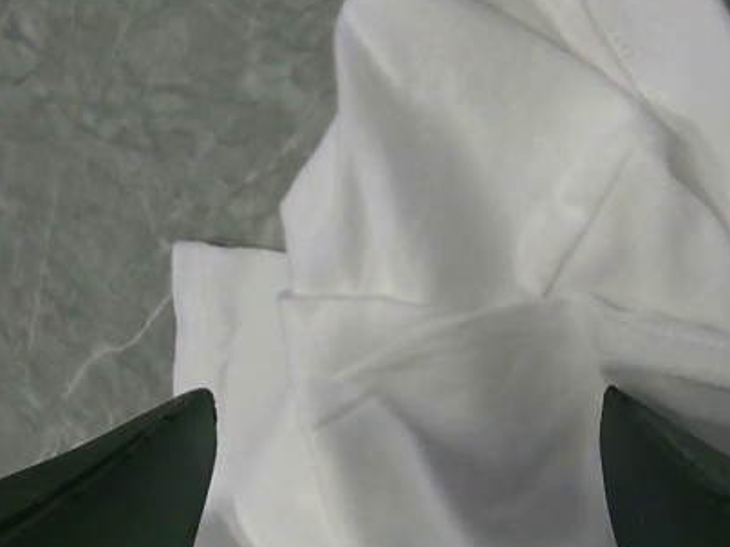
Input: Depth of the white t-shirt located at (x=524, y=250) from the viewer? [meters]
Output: 0.159
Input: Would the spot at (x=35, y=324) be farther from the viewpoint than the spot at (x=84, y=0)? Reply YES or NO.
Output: YES
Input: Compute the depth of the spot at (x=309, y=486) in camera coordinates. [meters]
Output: 0.206
